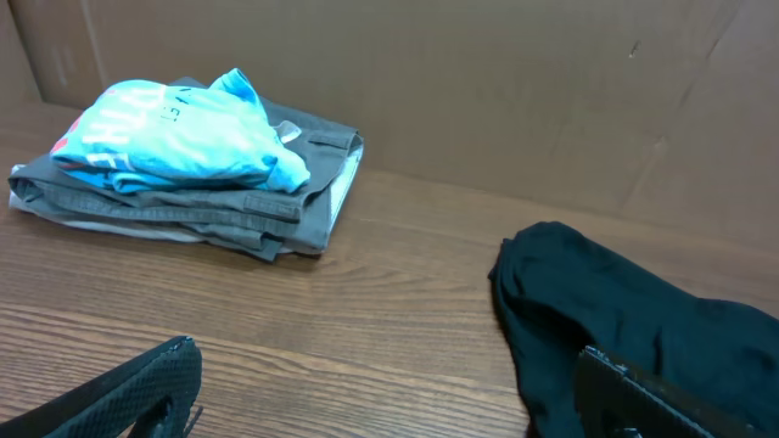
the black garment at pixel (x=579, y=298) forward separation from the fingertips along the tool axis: 23.3 cm
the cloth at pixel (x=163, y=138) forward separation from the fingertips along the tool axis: 25.6 cm
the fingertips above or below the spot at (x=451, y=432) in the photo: Above
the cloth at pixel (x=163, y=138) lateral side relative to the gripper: Left
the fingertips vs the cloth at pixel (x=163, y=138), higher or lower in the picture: Lower
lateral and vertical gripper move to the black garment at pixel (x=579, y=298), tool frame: Right: 17.9 cm; down: 15.9 cm
